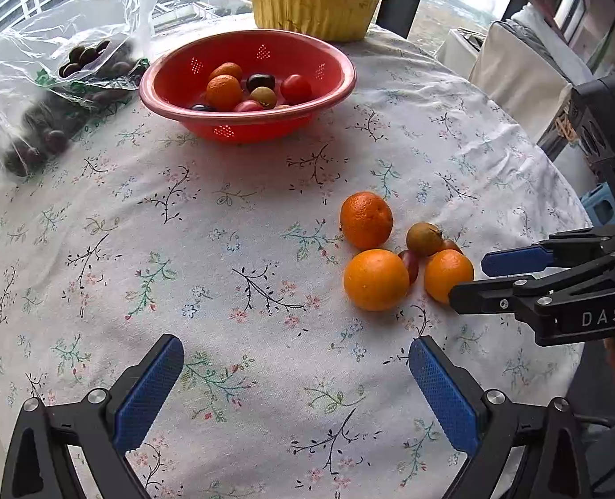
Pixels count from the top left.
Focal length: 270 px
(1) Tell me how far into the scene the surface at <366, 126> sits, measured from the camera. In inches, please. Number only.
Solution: 10.1
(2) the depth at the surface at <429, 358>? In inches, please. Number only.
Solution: 3.6
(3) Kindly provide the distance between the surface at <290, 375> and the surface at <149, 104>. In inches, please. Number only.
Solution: 8.5
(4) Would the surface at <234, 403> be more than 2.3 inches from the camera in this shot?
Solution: yes
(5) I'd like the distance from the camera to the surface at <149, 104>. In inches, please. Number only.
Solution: 6.4
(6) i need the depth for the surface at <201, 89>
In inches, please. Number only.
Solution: 9.8
